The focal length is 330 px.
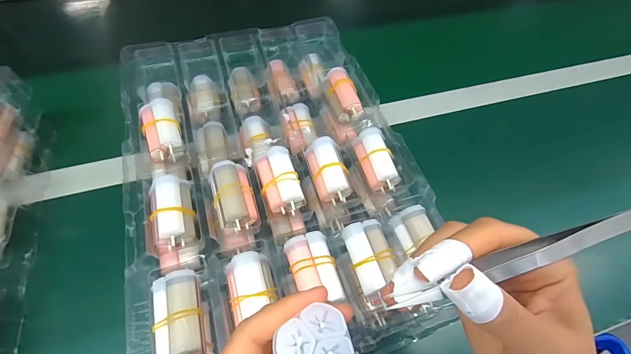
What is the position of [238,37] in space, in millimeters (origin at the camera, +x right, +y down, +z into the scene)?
(-107, -193, 452)

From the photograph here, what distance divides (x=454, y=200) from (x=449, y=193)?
0.029 meters

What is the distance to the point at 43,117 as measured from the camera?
391 millimetres

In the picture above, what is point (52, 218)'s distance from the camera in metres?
0.355

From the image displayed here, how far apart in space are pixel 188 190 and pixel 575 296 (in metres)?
0.296

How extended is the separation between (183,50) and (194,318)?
334mm

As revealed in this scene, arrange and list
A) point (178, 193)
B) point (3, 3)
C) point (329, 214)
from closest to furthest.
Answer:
point (178, 193) < point (329, 214) < point (3, 3)

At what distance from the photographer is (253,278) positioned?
0.263m

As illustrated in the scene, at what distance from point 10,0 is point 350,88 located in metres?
1.103

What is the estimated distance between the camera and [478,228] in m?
0.161

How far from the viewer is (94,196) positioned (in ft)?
1.301

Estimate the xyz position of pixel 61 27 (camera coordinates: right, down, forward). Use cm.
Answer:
(-78.8, -46.5, 101.3)

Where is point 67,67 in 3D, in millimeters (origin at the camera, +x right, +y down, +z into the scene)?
(-797, -352, 1051)

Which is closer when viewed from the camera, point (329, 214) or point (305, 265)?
point (305, 265)

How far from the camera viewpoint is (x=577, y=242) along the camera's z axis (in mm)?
179

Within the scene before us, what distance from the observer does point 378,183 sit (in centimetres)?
32.2

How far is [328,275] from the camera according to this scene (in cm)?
26.4

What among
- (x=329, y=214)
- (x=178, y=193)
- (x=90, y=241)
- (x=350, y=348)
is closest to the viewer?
(x=350, y=348)

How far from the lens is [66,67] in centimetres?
105.3

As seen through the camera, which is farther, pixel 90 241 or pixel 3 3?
pixel 3 3

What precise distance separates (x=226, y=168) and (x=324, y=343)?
200 mm

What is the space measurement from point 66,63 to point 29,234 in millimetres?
973

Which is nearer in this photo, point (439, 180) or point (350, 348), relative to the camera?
point (350, 348)
